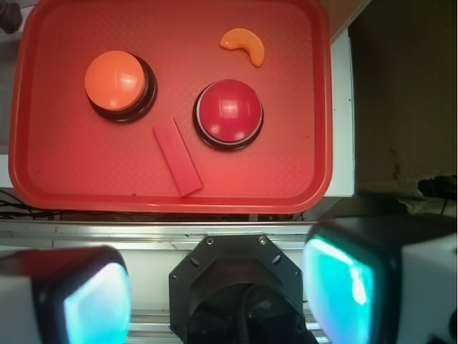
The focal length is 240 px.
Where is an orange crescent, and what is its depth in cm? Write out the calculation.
Pixel: (244, 43)
Edges: (225, 33), (264, 55)
Size in the image = √((264 - 225)² + (55 - 33)²) = 45 px
True size ≈ 5.5 cm
Distance from the camera = focal length · true size / size in the image = 240 · 5.5 / 45 = 29.3 cm
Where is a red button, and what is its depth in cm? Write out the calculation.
Pixel: (229, 112)
Edges: (229, 79), (229, 147)
Size in the image = 147 - 79 = 68 px
True size ≈ 7.6 cm
Distance from the camera = focal length · true size / size in the image = 240 · 7.6 / 68 = 26.8 cm
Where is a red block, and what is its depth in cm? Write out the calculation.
Pixel: (177, 157)
Edges: (163, 123), (192, 192)
Size in the image = √((192 - 163)² + (192 - 123)²) = 75 px
True size ≈ 8.9 cm
Distance from the camera = focal length · true size / size in the image = 240 · 8.9 / 75 = 28.5 cm
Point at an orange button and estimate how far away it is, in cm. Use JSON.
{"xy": [117, 81], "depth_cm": 25.8}
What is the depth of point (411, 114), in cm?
27.6
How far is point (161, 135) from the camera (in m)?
0.281
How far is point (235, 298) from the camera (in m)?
0.198
